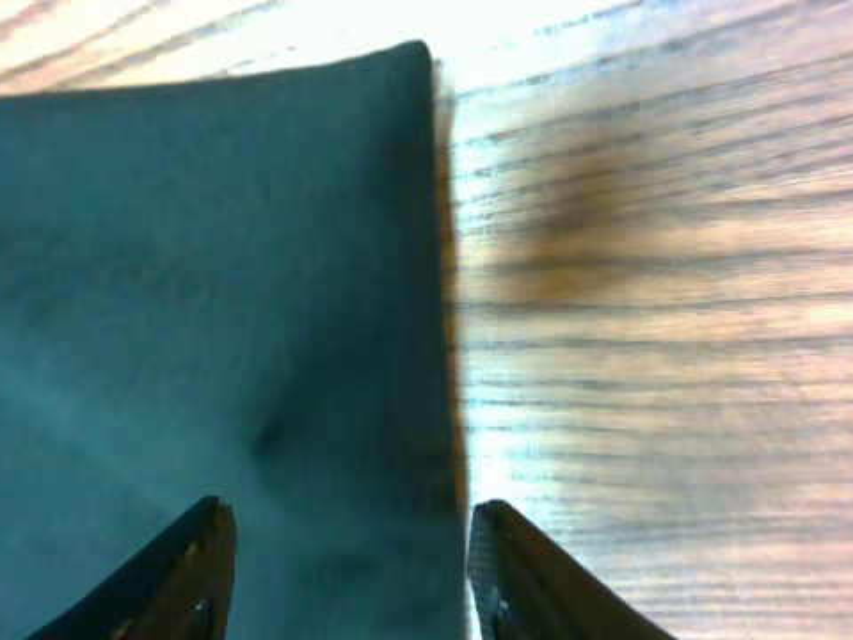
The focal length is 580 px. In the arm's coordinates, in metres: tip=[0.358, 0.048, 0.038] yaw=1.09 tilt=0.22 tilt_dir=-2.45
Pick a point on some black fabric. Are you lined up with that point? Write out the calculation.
Black fabric: pixel (116, 308)
Spot straight below the gripper: (388, 407)
Error right in the image ≈ -0.067 m
Error up in the image ≈ 0.019 m
Image right, in the arm's axes = (cos(yaw), sin(yaw)) = (cos(1.09), sin(1.09)) = (0.462, 0.887)
Image up, in the arm's axes = (-sin(yaw), cos(yaw)) = (-0.887, 0.462)
Move = error right × image right + error up × image up = -0.067 × (0.462, 0.887) + 0.019 × (-0.887, 0.462) = (-0.048, -0.051) m
New position = tip + move = (0.358, 0.048) + (-0.048, -0.051) = (0.310, -0.003) m
Distance to move = √((-0.048)² + (-0.051)²) = 0.070 m
Lined up (within 0.02 m)? 0.070 ≥ 0.02, so no
